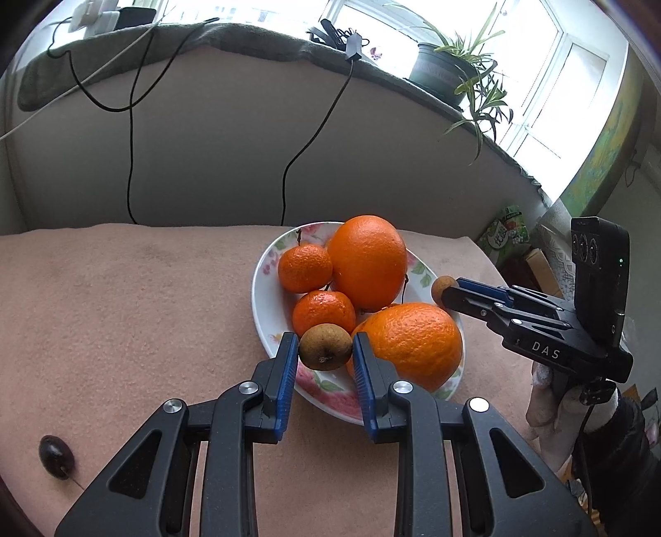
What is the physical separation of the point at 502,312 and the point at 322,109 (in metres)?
0.322

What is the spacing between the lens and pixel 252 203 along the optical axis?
0.372m

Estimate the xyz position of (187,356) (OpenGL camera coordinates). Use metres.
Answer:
(-0.089, -0.053, -0.141)

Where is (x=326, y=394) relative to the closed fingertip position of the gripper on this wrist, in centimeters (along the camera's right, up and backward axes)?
(0.1, -3.4, -0.2)

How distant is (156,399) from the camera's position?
11.4 cm

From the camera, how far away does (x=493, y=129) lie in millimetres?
261

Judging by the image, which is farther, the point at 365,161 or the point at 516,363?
the point at 365,161

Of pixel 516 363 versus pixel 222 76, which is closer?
pixel 222 76

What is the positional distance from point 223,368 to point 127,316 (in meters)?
0.081

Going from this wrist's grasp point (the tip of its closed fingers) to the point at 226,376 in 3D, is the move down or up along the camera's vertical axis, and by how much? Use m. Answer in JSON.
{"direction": "down", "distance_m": 0.031}

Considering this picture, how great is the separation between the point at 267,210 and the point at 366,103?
0.229 meters

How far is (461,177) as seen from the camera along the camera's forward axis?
495 mm

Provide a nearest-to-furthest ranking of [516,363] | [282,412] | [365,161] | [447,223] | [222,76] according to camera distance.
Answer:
[282,412] < [222,76] < [516,363] < [365,161] < [447,223]

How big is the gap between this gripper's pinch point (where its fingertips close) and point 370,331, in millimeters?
26

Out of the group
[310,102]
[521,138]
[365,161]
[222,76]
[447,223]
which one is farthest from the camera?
[521,138]

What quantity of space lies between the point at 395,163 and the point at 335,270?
0.324 meters

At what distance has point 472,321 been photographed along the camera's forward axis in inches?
10.41

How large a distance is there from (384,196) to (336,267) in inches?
13.26

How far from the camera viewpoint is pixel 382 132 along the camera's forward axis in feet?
1.162

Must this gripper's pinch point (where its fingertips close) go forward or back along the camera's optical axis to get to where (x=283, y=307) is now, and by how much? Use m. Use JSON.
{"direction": "forward", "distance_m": 0.041}

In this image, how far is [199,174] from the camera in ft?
0.992

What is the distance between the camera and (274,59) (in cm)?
22.1

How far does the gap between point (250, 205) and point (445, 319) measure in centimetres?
33.2

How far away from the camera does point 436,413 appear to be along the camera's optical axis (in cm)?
6.4

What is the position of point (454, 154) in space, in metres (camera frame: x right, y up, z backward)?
(0.267, 0.248, -0.434)

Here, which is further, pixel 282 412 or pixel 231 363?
pixel 231 363

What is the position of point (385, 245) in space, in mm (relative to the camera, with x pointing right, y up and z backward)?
(43, 20, -176)
